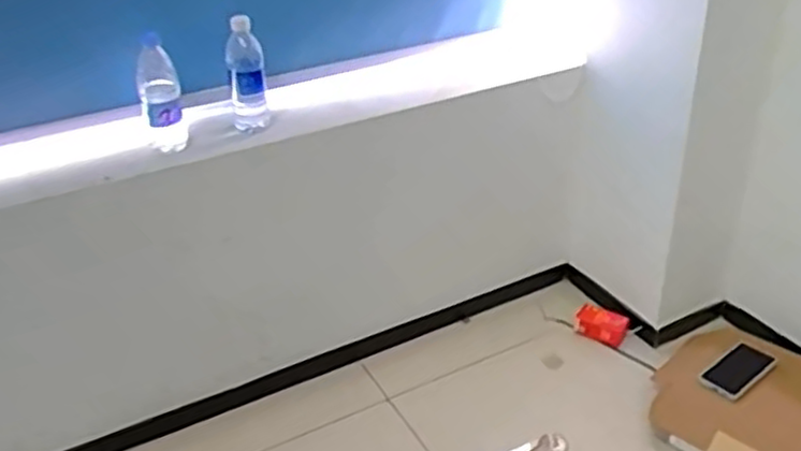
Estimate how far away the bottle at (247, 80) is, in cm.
129.7
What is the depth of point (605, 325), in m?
1.67
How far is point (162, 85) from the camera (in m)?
1.20
